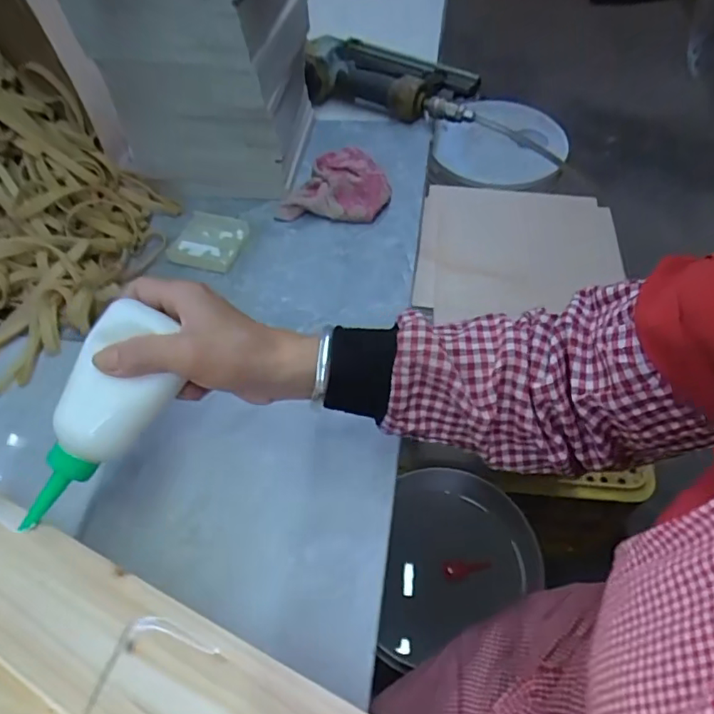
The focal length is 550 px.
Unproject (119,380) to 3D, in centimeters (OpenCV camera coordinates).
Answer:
(-14.8, 1.4, 34.2)

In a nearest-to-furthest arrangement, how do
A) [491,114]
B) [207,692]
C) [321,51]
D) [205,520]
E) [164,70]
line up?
[207,692] < [205,520] < [164,70] < [321,51] < [491,114]

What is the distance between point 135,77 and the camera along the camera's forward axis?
0.558 m

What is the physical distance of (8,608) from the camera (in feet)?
1.059

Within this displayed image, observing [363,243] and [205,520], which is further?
[363,243]

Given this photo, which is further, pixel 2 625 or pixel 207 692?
pixel 2 625

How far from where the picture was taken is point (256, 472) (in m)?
0.455

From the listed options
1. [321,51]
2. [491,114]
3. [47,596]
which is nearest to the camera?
[47,596]

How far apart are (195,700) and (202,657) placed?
19 mm

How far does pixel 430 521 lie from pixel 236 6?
2.974 feet

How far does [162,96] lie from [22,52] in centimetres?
15.6

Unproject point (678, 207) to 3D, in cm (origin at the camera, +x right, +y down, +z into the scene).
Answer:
(102.3, -47.5, 174.2)

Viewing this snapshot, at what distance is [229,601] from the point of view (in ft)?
1.286

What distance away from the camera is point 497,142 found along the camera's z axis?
47.09 inches

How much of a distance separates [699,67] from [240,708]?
253.8 cm

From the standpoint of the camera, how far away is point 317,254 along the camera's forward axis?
59.5cm

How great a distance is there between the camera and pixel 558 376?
0.343 meters

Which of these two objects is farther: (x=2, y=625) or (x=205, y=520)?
(x=205, y=520)

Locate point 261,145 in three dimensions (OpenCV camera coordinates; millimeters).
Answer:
(-105, -232, 598)

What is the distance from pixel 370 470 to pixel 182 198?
42.0 centimetres

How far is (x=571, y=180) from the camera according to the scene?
1.595m

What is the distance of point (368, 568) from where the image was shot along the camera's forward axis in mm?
402

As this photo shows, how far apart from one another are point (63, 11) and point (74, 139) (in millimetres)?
130
